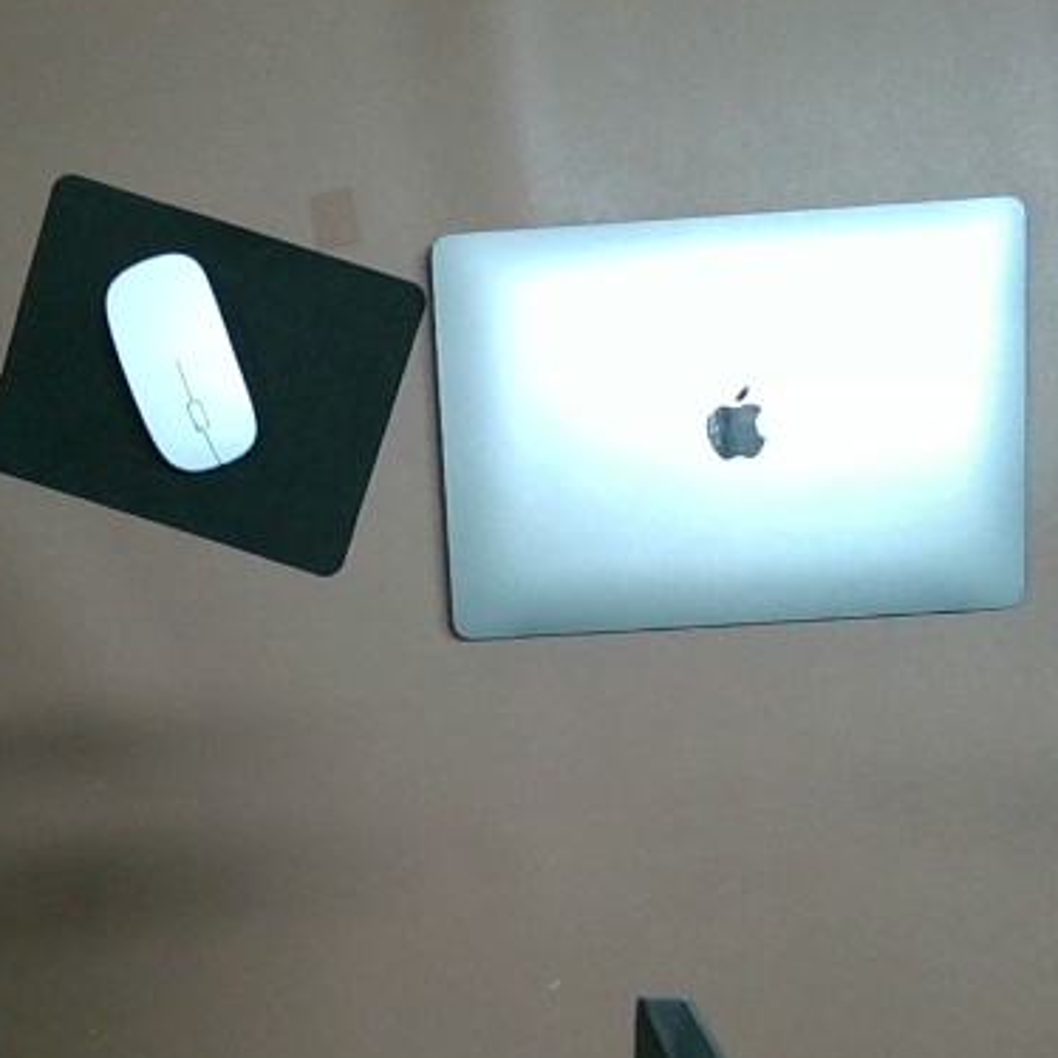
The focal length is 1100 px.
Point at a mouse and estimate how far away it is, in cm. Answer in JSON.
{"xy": [168, 329], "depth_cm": 56.4}
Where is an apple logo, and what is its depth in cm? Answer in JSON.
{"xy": [734, 431], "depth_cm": 57.3}
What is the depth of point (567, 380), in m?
0.57
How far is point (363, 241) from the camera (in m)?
0.58
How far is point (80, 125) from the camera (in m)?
0.57
